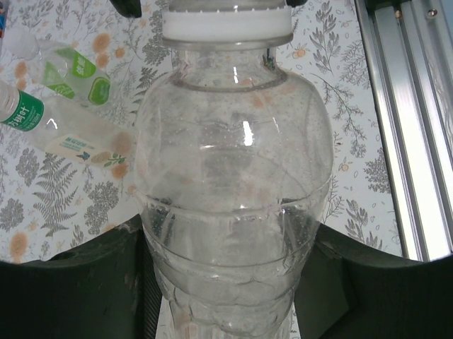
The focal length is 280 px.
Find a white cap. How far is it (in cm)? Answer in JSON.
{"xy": [21, 42], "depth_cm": 33.4}
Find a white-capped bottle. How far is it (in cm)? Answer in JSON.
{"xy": [57, 126], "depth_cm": 31.6}
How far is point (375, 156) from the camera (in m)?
0.324
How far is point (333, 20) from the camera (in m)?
0.376
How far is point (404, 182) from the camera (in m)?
0.309
